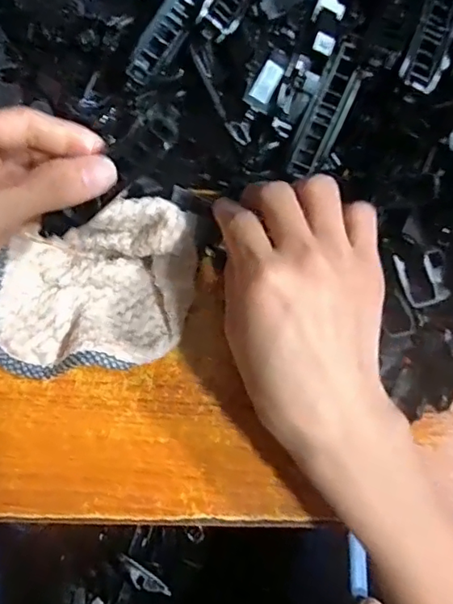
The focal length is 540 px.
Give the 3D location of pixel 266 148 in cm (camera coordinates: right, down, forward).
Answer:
(2.2, -8.7, 30.0)

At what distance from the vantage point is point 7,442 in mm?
288

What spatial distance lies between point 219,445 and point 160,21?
230 mm

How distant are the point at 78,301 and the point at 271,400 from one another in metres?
0.136

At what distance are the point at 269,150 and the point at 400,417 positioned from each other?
154 millimetres

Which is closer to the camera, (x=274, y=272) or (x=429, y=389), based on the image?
(x=274, y=272)

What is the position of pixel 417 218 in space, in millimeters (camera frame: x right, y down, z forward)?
(104, -46, 299)

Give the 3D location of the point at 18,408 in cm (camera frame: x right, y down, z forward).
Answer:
(-11.3, 5.7, 29.3)

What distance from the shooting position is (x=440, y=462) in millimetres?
301

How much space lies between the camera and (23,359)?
0.967 feet

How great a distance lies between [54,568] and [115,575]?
0.082 metres

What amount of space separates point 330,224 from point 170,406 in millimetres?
132

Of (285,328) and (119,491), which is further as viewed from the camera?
(119,491)

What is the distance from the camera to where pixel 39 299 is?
1.004 ft

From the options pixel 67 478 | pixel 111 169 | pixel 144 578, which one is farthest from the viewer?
pixel 144 578

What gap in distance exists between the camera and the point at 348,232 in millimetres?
247

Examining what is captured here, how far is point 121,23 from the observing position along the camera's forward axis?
29.6cm

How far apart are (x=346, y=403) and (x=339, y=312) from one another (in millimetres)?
38

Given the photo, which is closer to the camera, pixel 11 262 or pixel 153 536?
pixel 11 262

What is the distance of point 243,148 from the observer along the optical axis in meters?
0.303

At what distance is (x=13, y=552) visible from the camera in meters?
0.736

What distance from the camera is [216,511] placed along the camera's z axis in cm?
28.8

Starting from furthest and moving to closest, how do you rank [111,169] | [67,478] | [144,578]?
[144,578] → [67,478] → [111,169]
